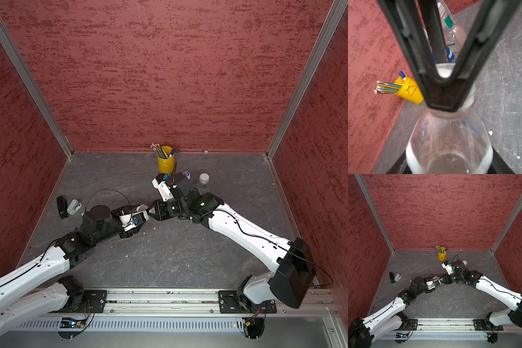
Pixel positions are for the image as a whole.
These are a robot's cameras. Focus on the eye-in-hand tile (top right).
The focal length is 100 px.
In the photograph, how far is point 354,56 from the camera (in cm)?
46.9

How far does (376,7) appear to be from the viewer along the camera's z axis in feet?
1.632

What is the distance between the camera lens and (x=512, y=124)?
0.650 ft

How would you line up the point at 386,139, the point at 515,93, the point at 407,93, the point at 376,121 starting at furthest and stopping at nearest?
1. the point at 386,139
2. the point at 376,121
3. the point at 407,93
4. the point at 515,93

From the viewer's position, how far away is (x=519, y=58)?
0.242 metres

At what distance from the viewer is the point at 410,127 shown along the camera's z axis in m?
0.453

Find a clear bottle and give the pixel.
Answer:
(448,139)

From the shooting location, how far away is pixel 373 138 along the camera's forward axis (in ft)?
1.778

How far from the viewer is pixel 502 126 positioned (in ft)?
0.689

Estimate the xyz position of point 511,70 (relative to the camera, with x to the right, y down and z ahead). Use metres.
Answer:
(0.215, -0.042, 0.245)

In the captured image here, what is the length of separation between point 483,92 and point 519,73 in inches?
4.04

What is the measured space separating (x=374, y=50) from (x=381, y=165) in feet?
1.612

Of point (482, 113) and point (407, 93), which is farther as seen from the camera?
point (407, 93)

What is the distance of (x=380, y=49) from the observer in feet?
1.720

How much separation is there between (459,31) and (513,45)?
0.176 meters

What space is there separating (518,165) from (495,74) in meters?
0.209

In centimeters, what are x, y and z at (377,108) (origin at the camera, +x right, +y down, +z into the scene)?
(-28.0, 10.1, 54.1)
